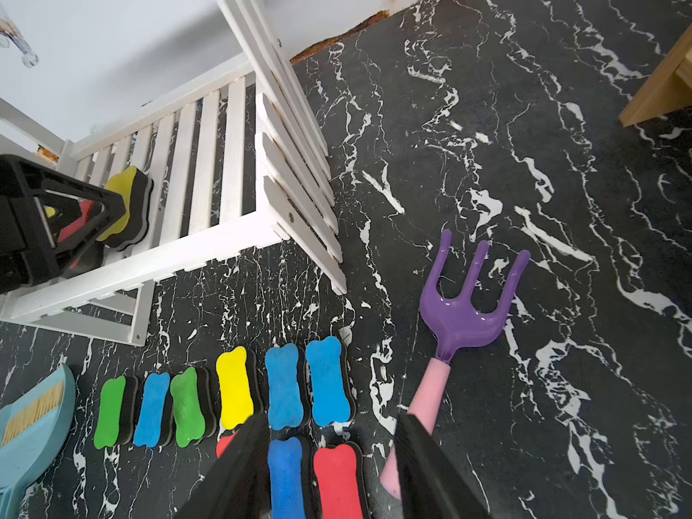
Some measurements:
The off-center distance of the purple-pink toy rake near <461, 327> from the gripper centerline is 11.0 cm right.
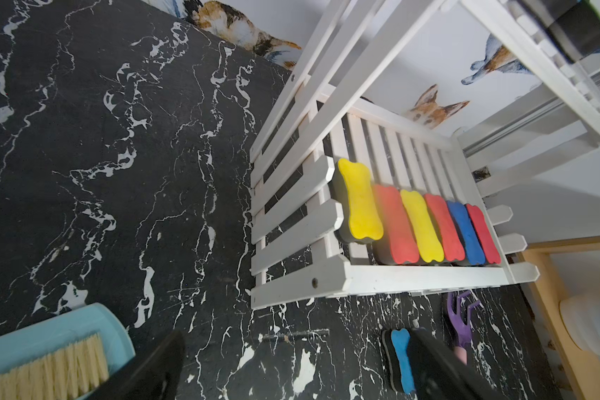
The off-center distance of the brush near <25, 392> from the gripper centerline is 19.5 cm left.
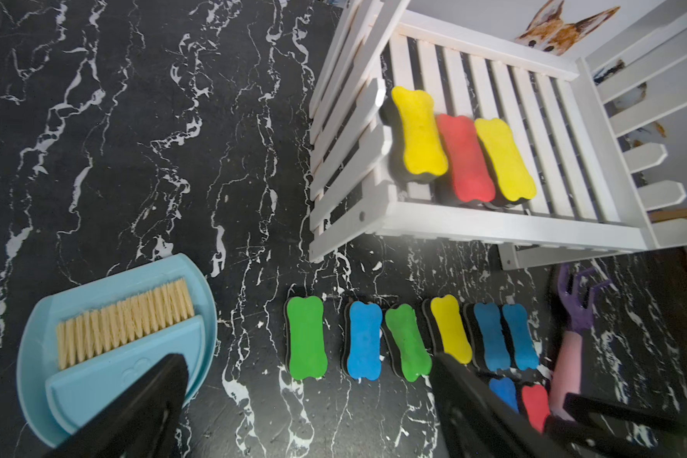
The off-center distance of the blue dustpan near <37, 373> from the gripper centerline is 21.9 cm left.
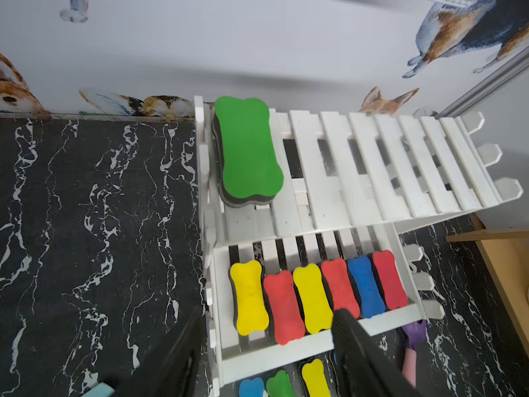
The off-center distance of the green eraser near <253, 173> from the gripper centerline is 1.0 cm left.
